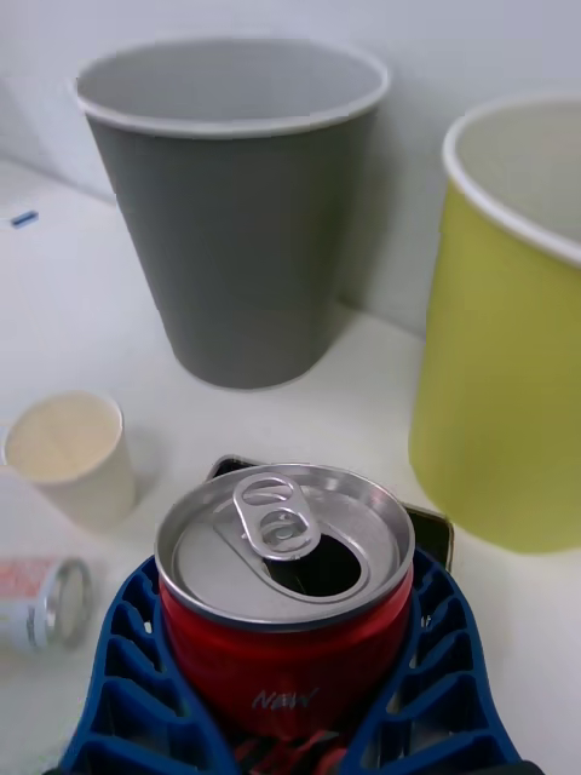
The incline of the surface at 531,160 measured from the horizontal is 82°.
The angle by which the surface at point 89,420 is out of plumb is 26°.
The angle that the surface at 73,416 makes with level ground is 65°.
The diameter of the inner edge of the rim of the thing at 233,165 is 19 cm.
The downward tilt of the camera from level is 47°.
